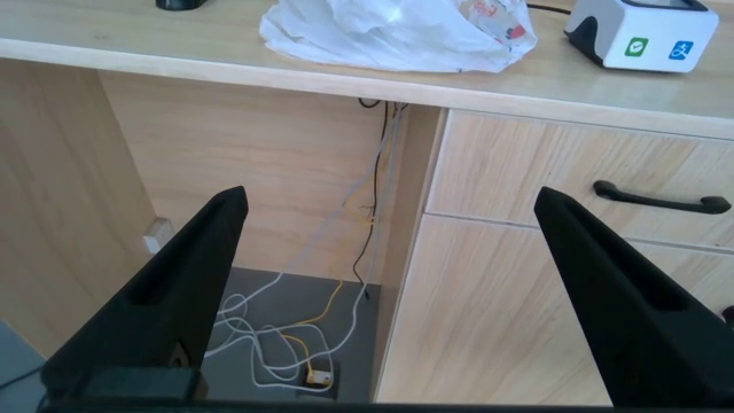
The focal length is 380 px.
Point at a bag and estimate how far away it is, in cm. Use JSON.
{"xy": [388, 34], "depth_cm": 29.6}
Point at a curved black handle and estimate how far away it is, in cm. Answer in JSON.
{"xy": [715, 205], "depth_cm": 34.4}
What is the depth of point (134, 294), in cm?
8.3
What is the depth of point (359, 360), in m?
1.103
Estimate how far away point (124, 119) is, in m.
0.957
